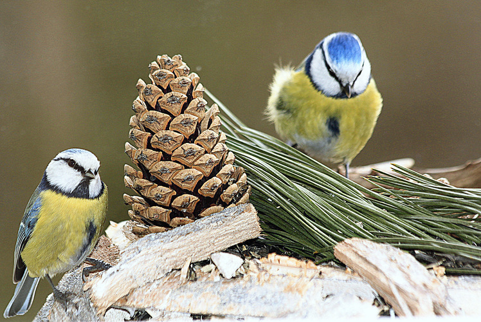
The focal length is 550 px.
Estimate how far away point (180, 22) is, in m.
0.558
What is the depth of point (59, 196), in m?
0.384
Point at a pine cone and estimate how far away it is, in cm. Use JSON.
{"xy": [177, 152], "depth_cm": 33.1}
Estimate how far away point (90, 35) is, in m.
0.526
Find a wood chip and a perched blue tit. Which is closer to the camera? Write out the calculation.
Wood chip: at (171, 255), depth ≈ 32.6 cm
Perched blue tit: at (58, 225), depth ≈ 37.6 cm
Depths: 32.6 < 37.6
Closer to the camera: wood chip
